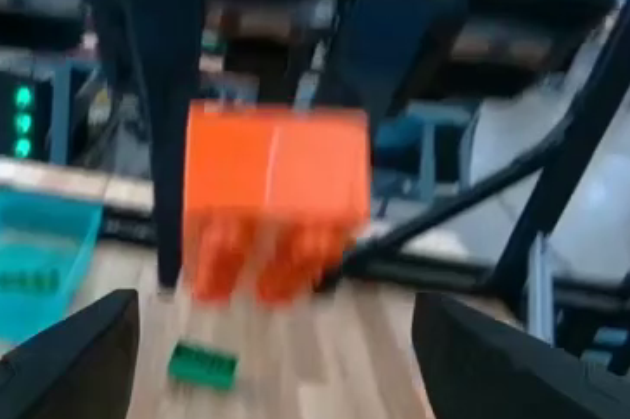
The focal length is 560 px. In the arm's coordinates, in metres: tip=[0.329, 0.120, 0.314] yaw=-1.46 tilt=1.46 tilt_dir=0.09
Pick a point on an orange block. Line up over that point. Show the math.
Orange block: pixel (276, 215)
Spot straight below the gripper: (287, 319)
Error right in the image ≈ -0.006 m
Error up in the image ≈ -0.001 m
Image right, in the arm's axes = (cos(yaw), sin(yaw)) = (cos(-1.46), sin(-1.46)) = (0.111, -0.994)
Image up, in the arm's axes = (-sin(yaw), cos(yaw)) = (0.994, 0.111)
Move = error right × image right + error up × image up = -0.006 × (0.111, -0.994) + (-0.001) × (0.994, 0.111) = (-0.002, 0.006) m
New position = tip + move = (0.329, 0.120) + (-0.002, 0.006) = (0.327, 0.126) m
Length of the move = √((-0.002)² + 0.006²) = 0.006 m
Already lined up (within 0.02 m)? 0.006 < 0.02, so yes
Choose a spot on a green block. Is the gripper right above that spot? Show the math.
Green block: pixel (203, 366)
Spot straight below the gripper: (287, 319)
Error right in the image ≈ 0.007 m (measured in the arm's xy plane; from this camera angle, the point appears left of the landing spot)
Error up in the image ≈ 0.326 m (measured in the arm's xy plane; from this camera angle, the point appears below the landing spot)
Image right, in the arm's axes = (cos(yaw), sin(yaw)) = (cos(-1.46), sin(-1.46)) = (0.111, -0.994)
Image up, in the arm's axes = (-sin(yaw), cos(yaw)) = (0.994, 0.111)
Move = error right × image right + error up × image up = 0.007 × (0.111, -0.994) + 0.326 × (0.994, 0.111) = (0.325, 0.029) m
New position = tip + move = (0.329, 0.120) + (0.325, 0.029) = (0.654, 0.149) m
Length of the move = √(0.325² + 0.029²) = 0.326 m
Lined up (within 0.02 m)? 0.326 ≥ 0.02, so no
